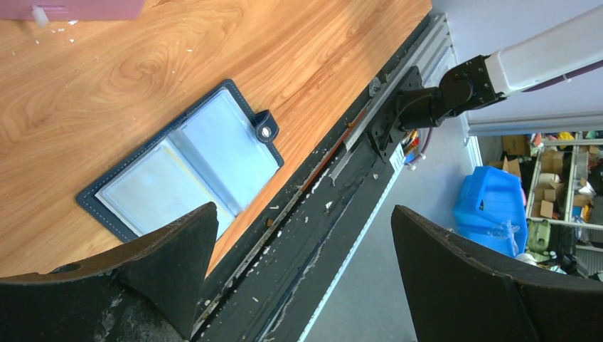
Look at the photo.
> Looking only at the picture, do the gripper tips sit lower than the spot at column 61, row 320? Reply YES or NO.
NO
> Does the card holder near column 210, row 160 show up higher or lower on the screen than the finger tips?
higher
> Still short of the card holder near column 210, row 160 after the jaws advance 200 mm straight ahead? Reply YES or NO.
NO
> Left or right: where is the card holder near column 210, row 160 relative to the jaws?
left
